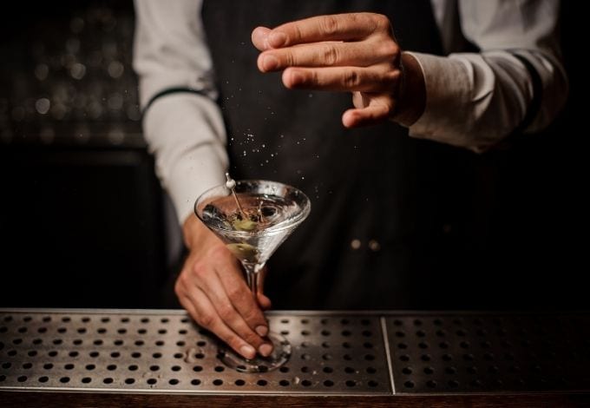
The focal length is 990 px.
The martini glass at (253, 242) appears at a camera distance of 86 centimeters.
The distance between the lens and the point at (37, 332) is 95 centimeters.
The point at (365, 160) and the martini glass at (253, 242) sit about 35 centimeters from each other.
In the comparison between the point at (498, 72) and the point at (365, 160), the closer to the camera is the point at (498, 72).
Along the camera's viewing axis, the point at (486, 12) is 110 centimeters out.
